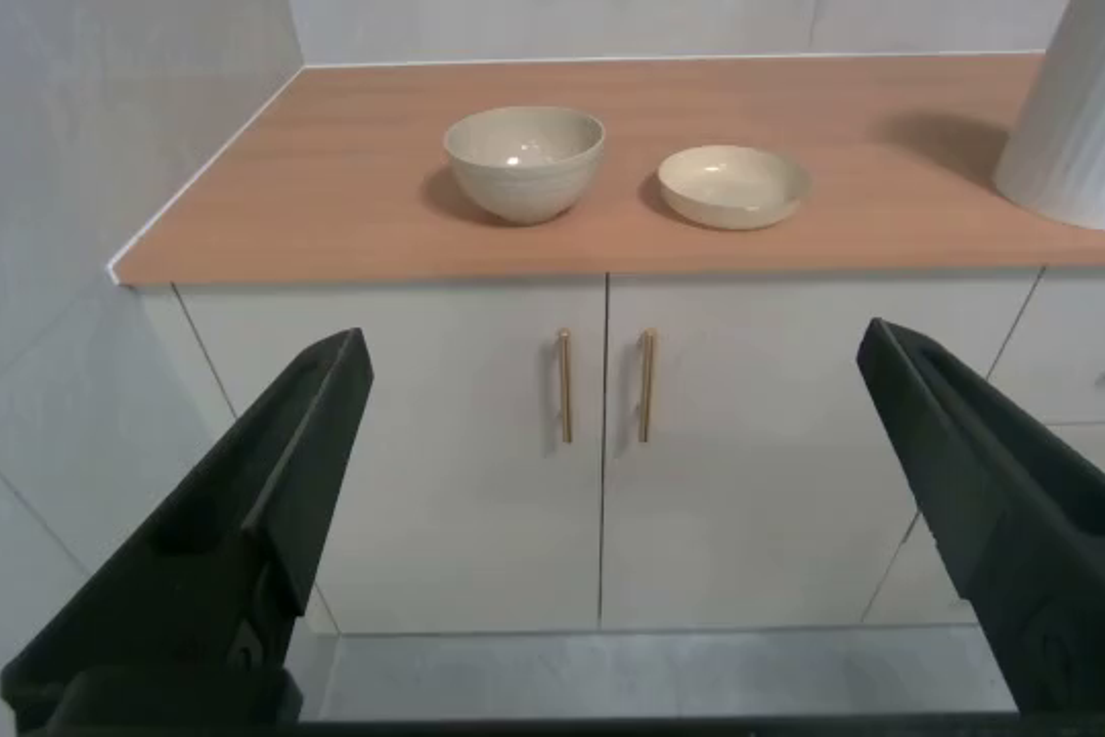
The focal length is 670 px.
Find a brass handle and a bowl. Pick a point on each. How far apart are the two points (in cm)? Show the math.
Brass handle: at (649, 334), depth ~ 60.9 cm
Bowl: at (545, 177), depth ~ 53.2 cm
Gap in the image plane ~ 15.3 cm
Depth gap = 60.9 - 53.2 = 7.7 cm
Total distance = sqrt(gap in the image plane**2 + depth gap**2) = sqrt(15.3**2 + 7.7**2) = 17.1 cm
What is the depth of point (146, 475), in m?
0.60
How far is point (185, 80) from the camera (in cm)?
66.7
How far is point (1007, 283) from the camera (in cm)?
59.5
